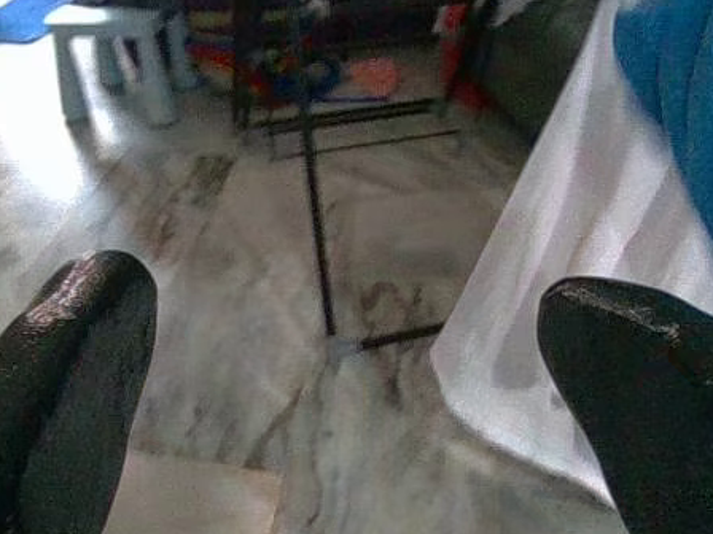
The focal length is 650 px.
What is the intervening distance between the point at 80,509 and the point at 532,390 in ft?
2.364

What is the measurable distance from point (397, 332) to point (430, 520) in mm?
320

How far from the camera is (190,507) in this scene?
2.816 ft

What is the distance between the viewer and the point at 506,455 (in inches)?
37.12

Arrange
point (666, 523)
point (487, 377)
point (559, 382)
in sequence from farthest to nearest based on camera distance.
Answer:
point (487, 377) → point (559, 382) → point (666, 523)

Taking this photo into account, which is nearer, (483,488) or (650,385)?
(650,385)

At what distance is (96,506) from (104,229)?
4.420ft

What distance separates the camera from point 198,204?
4.606 ft

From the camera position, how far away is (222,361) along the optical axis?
1055 millimetres

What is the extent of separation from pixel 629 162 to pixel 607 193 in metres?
0.036

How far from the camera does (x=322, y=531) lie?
0.844 m

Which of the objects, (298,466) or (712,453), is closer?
(712,453)

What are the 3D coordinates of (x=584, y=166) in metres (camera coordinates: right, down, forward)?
(0.218, -0.097, 0.633)

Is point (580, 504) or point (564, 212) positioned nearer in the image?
point (564, 212)

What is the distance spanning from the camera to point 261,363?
1.058m

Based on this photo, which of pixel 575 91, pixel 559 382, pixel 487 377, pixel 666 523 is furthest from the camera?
pixel 487 377

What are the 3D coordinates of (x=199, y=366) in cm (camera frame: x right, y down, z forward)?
(-25.8, 16.3, 104.7)

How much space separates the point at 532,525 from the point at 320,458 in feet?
0.971

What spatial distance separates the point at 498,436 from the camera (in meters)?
0.789

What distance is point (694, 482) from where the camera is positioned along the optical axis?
72 mm

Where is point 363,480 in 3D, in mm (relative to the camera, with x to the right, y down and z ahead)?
(9, 297, 901)

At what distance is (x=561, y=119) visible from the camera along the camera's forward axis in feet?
2.100

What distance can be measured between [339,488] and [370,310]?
1.165 ft
